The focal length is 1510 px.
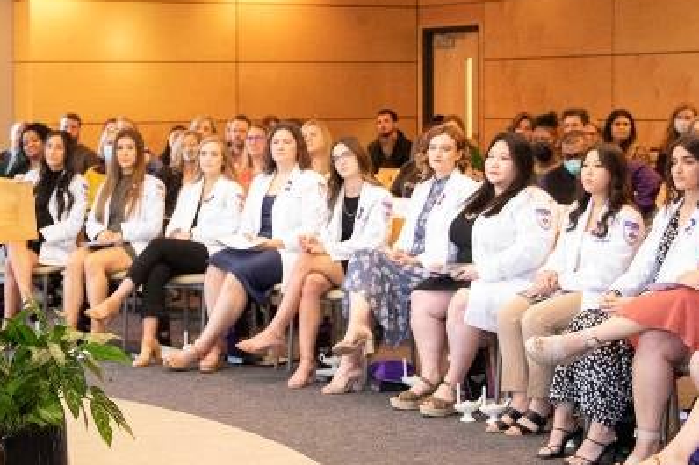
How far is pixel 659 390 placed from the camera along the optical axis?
6.19 meters

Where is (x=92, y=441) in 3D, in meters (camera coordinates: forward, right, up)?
(6.91, -1.18, -0.96)

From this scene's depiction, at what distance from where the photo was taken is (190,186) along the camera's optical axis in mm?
9430

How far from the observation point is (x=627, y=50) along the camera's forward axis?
601 inches

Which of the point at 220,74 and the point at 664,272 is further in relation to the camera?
the point at 220,74

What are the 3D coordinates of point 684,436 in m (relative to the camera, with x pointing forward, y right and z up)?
(5.63, 1.21, -0.74)

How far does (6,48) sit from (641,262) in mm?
10959

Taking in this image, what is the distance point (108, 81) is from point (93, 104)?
290mm

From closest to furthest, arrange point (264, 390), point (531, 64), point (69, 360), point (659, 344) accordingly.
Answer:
point (69, 360)
point (659, 344)
point (264, 390)
point (531, 64)

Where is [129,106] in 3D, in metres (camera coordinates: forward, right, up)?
(16.20, -2.38, 1.37)

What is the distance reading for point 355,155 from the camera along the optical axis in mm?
8478

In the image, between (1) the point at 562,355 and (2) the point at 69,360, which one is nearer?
(2) the point at 69,360

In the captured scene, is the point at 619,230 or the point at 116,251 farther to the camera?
the point at 116,251

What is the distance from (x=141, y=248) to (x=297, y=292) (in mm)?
1510

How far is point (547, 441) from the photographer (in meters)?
6.96

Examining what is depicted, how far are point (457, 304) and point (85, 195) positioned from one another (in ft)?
10.8

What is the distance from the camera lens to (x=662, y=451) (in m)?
5.83

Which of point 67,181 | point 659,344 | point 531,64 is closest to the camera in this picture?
point 659,344

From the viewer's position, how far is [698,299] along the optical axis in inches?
240

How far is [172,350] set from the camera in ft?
29.5

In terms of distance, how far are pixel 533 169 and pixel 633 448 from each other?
4.97 ft

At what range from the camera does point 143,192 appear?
9.48 metres

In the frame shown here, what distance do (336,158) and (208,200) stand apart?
1.11 meters
